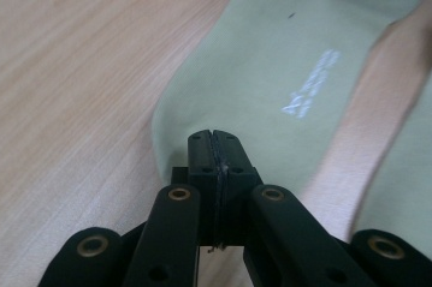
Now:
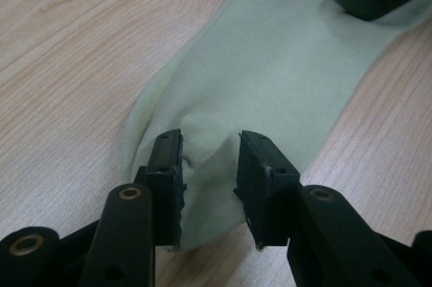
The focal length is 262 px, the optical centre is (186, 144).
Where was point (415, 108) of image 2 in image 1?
[400, 51]
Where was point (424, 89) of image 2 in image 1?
[407, 34]
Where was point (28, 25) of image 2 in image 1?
[45, 15]
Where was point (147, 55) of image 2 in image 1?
[147, 29]
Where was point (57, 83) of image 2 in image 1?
[70, 58]
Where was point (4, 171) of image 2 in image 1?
[27, 131]
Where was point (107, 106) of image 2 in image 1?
[114, 72]
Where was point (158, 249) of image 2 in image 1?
hidden
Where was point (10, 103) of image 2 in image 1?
[31, 77]
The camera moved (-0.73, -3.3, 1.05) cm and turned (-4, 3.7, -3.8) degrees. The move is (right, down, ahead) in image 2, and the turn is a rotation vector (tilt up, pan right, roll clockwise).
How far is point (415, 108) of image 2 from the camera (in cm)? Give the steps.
Same point in image 1: (400, 51)
Lens distortion: small
Corrected for the turn = (400, 51) rotated by (4, -3.7, 3.8) degrees = (384, 49)
Disparity in y = 49 - 108 = -59 px
Pixels from centre = 49 - 144 = -95 px
Depth = (focal length * move down - pixels from centre * move ahead) / disparity = (262 * (-3.3) - (-95) * 1.05) / (-59) = (-864.6 - (-99.75)) / (-59) = -764.85 / (-59) = 13.0 cm
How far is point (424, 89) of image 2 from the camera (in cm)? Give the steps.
Same point in image 1: (407, 34)
Lens distortion: small
Corrected for the turn = (407, 34) rotated by (4, -3.7, 3.8) degrees = (392, 32)
Disparity in y = 32 - 89 = -57 px
Pixels from centre = 32 - 144 = -112 px
Depth = (focal length * move down - pixels from centre * move ahead) / disparity = (262 * (-3.3) - (-112) * 1.05) / (-57) = (-864.6 - (-117.6)) / (-57) = -747 / (-57) = 13.1 cm
